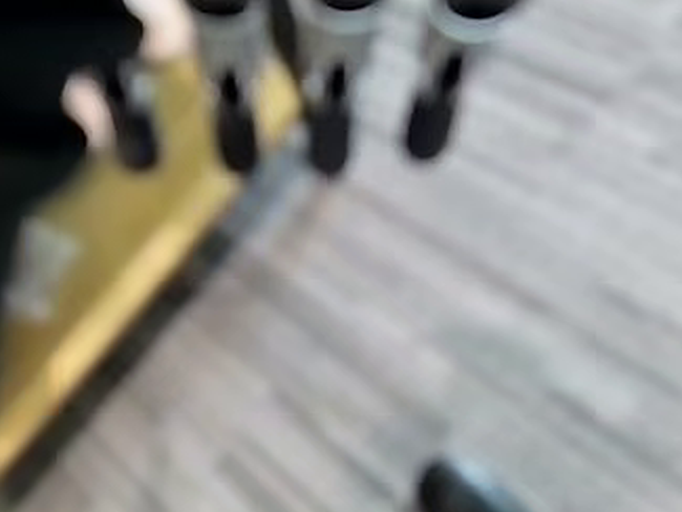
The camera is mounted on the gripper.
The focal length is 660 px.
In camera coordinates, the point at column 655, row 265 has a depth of 55.4 centimeters.
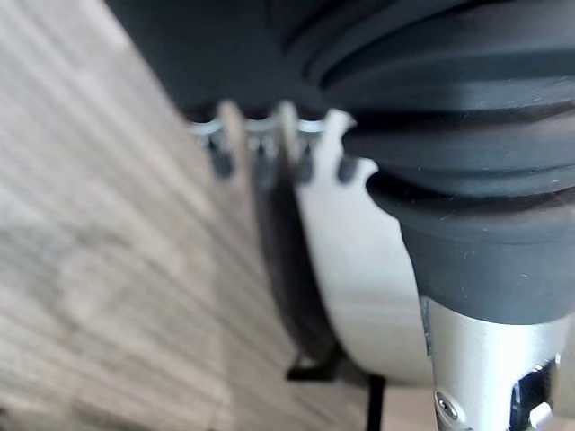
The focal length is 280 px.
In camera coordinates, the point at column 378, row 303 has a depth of 37.3 centimeters.
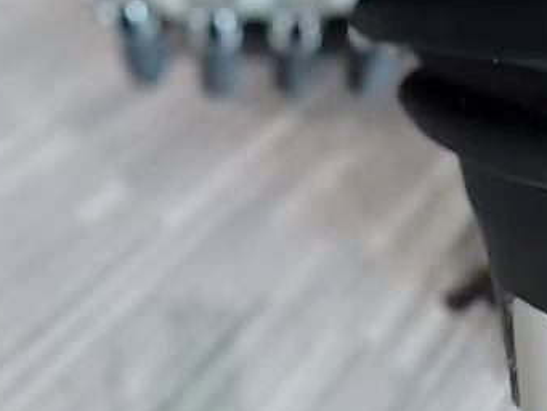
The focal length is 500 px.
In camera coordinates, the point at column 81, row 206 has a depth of 64.8 centimeters.
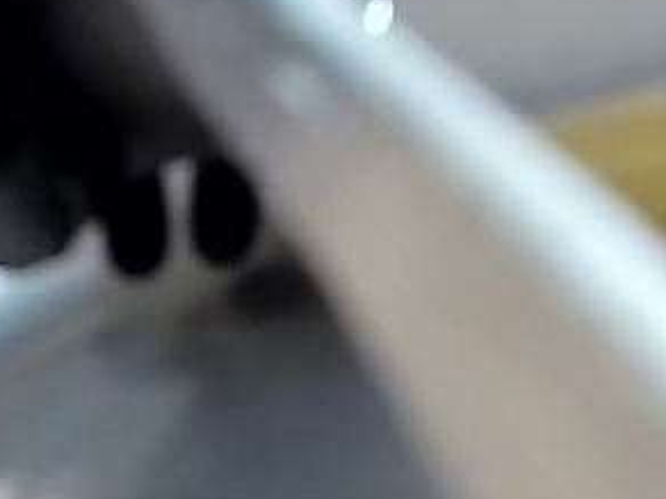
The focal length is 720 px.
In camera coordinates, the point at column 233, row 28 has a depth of 6.0 centimeters.
